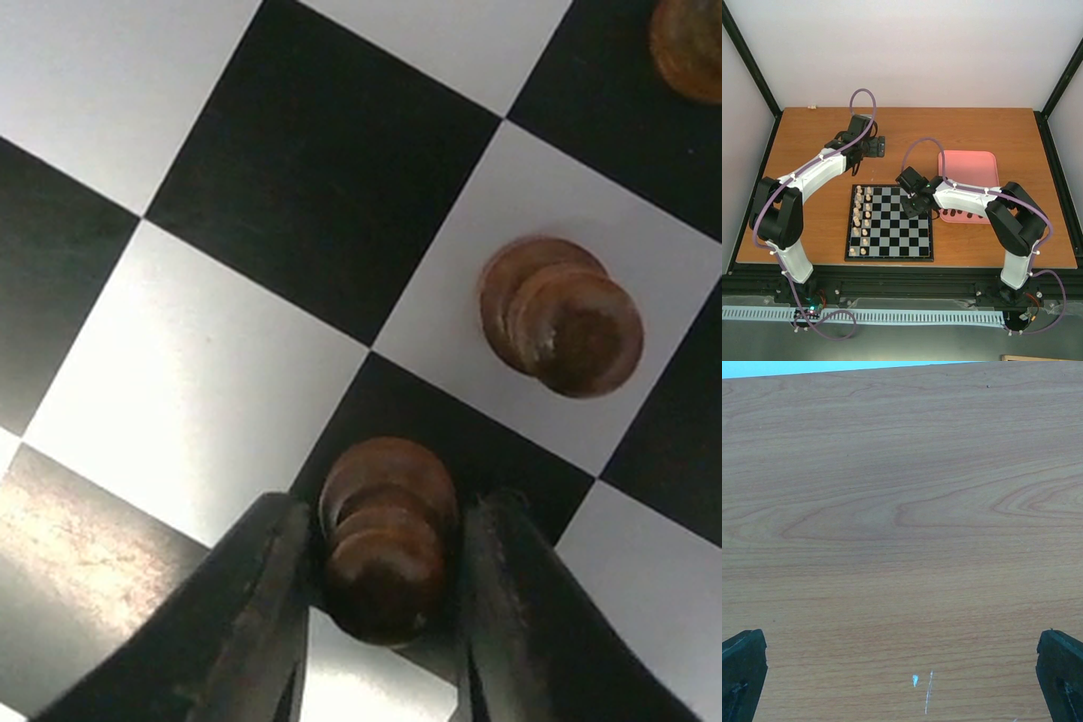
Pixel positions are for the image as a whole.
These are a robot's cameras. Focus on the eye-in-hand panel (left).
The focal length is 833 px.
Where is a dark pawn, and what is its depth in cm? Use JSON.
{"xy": [388, 556], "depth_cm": 8.2}
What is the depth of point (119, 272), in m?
0.100
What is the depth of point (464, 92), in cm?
9.7
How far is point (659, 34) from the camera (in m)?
0.093
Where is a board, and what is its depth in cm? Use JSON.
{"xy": [55, 29], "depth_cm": 9.9}
